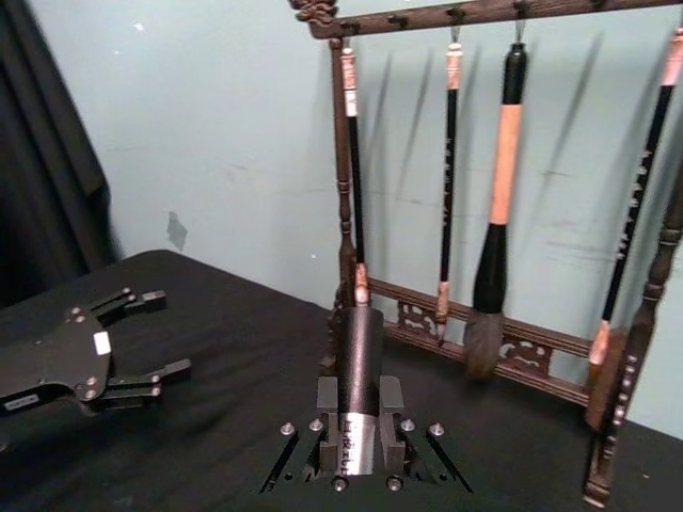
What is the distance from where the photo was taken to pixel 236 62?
0.514m

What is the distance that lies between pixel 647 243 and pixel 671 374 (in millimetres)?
113

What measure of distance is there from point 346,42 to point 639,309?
29.2cm

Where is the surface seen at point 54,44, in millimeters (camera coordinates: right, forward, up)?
(-535, 785, 400)

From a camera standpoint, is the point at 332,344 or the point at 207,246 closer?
the point at 332,344

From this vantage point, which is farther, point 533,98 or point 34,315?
point 34,315

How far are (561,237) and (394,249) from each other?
17.4cm

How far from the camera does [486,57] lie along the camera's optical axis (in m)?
0.333

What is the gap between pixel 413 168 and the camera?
415 millimetres

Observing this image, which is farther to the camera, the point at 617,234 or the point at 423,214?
the point at 423,214

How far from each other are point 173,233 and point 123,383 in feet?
1.772

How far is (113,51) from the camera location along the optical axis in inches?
26.48

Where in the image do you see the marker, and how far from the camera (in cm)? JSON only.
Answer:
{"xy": [360, 368], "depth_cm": 15.7}

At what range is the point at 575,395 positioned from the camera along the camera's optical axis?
0.336m

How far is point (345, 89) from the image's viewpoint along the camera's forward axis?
334mm

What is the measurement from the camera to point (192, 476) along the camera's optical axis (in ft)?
1.198

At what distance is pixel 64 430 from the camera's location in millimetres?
424

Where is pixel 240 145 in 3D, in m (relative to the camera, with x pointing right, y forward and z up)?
(-0.134, 0.573, 0.151)
